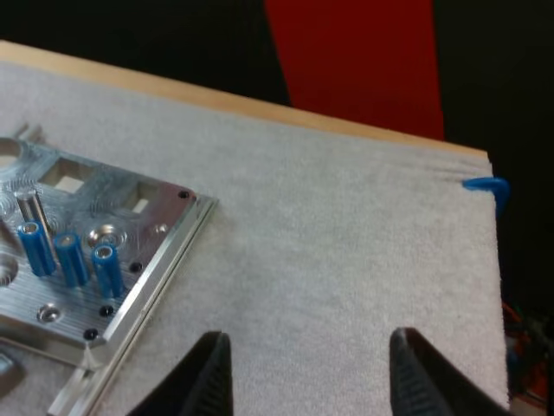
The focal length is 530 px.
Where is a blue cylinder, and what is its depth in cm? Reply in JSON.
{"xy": [31, 233], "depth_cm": 40.0}
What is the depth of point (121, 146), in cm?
63.8
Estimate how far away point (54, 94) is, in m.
0.691
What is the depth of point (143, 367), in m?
0.446
